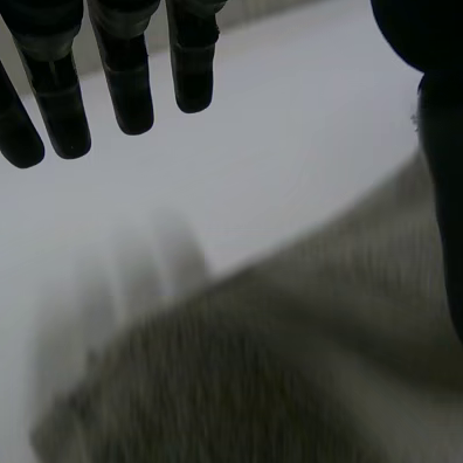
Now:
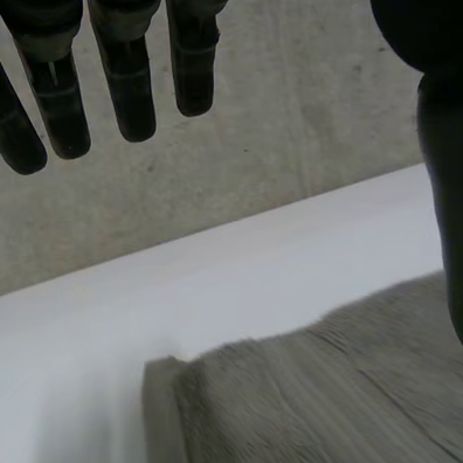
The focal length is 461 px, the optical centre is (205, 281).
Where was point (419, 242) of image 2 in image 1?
[323, 65]
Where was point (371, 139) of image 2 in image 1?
out of view
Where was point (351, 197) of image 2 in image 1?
[289, 24]
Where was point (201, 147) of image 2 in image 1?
out of view
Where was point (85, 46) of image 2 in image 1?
out of view
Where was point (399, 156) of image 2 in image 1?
out of view
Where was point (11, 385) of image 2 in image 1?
out of view
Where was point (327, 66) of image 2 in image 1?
out of view
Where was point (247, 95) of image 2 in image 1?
out of view
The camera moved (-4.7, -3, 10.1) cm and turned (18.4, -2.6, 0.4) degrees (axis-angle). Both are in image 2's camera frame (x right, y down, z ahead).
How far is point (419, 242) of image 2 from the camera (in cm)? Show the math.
Same point in image 1: (323, 65)
Lens distortion: small
With the camera's turn undone = (323, 65) rotated by (-18.4, 2.6, -0.4) degrees = (333, 225)
Disparity in x = 333 - 419 = -86 px
Pixels from centre = 333 - 205 = 128 px
Depth = (focal length * move right - pixels from centre * move ahead) / disparity = (461 * (-4.7) - 128 * 10.1) / (-86) = (-2166.7 - 1292.8) / (-86) = -3459.5 / (-86) = 40.2 cm
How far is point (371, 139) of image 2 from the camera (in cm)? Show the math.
Same point in image 1: out of view, so can't triangulate
Depth by eye: about 65.1 cm
